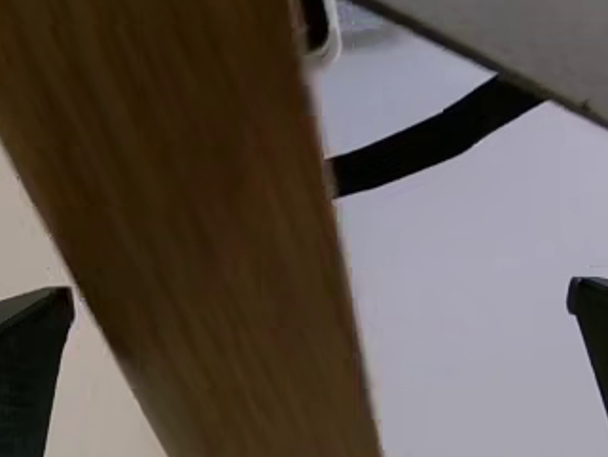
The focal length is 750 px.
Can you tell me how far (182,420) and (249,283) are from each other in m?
0.025

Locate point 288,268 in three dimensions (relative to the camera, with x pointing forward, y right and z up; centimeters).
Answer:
(8.3, -0.2, -0.4)

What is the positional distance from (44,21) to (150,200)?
2.0cm

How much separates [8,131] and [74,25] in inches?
0.55

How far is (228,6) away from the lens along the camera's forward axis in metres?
0.067

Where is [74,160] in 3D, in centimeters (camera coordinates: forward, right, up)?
(7.5, -2.3, 0.7)

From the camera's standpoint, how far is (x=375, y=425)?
103 mm

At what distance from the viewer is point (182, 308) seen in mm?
85

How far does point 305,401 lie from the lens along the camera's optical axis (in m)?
0.097

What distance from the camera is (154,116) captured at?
72 millimetres

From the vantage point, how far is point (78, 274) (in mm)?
84

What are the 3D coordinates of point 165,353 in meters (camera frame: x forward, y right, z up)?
(0.090, -0.017, -0.015)

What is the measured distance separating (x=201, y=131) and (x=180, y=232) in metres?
0.012

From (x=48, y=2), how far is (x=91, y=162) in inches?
0.64

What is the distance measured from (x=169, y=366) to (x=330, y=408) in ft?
0.074

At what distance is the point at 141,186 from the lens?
0.076 metres

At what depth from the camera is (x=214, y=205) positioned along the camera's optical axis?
7.8cm

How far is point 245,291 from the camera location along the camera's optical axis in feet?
0.276
